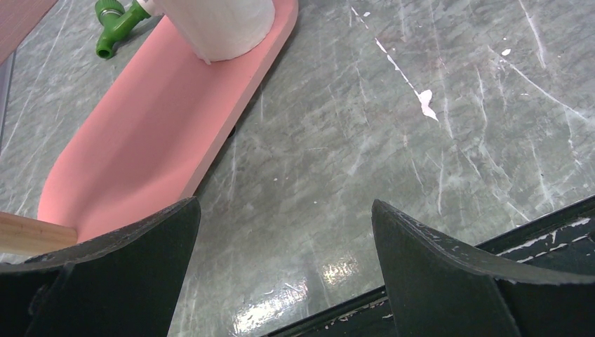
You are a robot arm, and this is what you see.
Prompt: If you crop this photo a little at a time from the top edge, which of the plain white roll @ column 224, row 26 or the wooden post @ column 31, row 238 gets cut off first?
Response: the plain white roll

Prompt: Approaching the plain white roll @ column 224, row 26 to sweep it apart from the wooden post @ column 31, row 238: come at it from the right or left, in camera terms?
Response: left

Prompt: Reading the image from its left edge, does the wooden post @ column 31, row 238 come later than the plain white roll @ column 224, row 26?
Response: no

Prompt: Which side of the photo, top or bottom, should a crop start from so that the plain white roll @ column 224, row 26 disappears before the wooden post @ column 31, row 238?
Response: top

